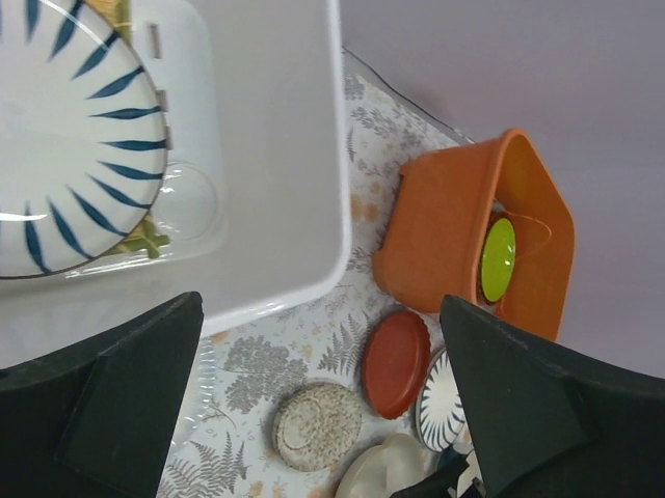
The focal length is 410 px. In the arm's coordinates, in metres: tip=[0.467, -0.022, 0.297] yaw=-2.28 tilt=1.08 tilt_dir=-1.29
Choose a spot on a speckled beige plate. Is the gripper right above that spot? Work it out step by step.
Speckled beige plate: at (317, 422)
Going straight down, the gripper lands at: (102, 264)
Error right in the picture ≈ 0.268 m
Error up in the picture ≈ -0.228 m
Picture right, in the arm's axes = (cos(yaw), sin(yaw)) = (cos(-2.28), sin(-2.28)) = (-0.651, -0.759)
Picture up, in the arm's axes = (-sin(yaw), cos(yaw)) = (0.759, -0.651)
Move = error right × picture right + error up × picture up = 0.268 × (-0.651, -0.759) + (-0.228) × (0.759, -0.651) = (-0.348, -0.055) m
Goal = tip + move = (0.467, -0.022) + (-0.348, -0.055) = (0.119, -0.077) m
Length of the move = √((-0.348)² + (-0.055)²) = 0.352 m
Lined up (within 0.02 m)? 0.352 ≥ 0.02, so no
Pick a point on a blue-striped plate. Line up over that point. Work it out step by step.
Blue-striped plate: at (84, 130)
Going straight down, the gripper lands at: (102, 264)
Error right in the picture ≈ -0.014 m
Error up in the picture ≈ 0.100 m
Picture right, in the arm's axes = (cos(yaw), sin(yaw)) = (cos(-2.28), sin(-2.28)) = (-0.651, -0.759)
Picture up, in the arm's axes = (-sin(yaw), cos(yaw)) = (0.759, -0.651)
Move = error right × picture right + error up × picture up = -0.014 × (-0.651, -0.759) + 0.100 × (0.759, -0.651) = (0.085, -0.054) m
Goal = tip + move = (0.467, -0.022) + (0.085, -0.054) = (0.552, -0.076) m
Length of the move = √(0.085² + (-0.054)²) = 0.101 m
Lined up before moving (within 0.02 m)? 0.101 ≥ 0.02, so no
